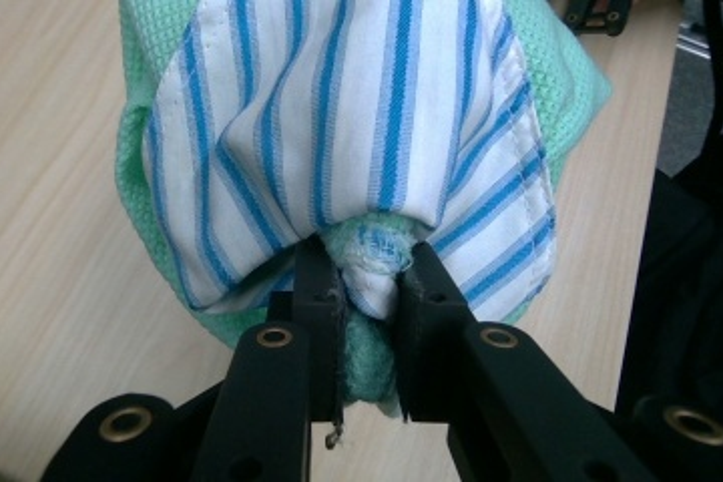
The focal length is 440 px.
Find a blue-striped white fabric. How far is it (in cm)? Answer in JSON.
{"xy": [344, 107], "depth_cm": 7.9}
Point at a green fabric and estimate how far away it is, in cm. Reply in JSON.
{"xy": [559, 85], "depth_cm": 9.8}
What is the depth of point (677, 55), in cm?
112.1
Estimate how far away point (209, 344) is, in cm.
24.5
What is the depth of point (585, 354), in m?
0.259
